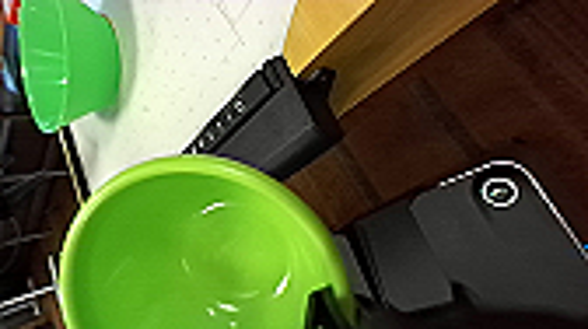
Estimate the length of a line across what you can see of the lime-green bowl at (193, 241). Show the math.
True size ~ 12.1 cm
Edge pixels: (68, 241), (330, 241)
Size in pixels = 330 - 68 = 262 px
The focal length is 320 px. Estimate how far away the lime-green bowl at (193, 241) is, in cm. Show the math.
Distance from the camera = focal length * true size / size in pixels = 320 * 12.1 / 262 = 14.8 cm
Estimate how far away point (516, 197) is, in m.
0.56
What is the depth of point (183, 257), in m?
0.16
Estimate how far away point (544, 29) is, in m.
0.73
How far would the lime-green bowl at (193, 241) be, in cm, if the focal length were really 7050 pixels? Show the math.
Distance from the camera = focal length * true size / size in pixels = 7050 * 12.1 / 262 = 325.6 cm
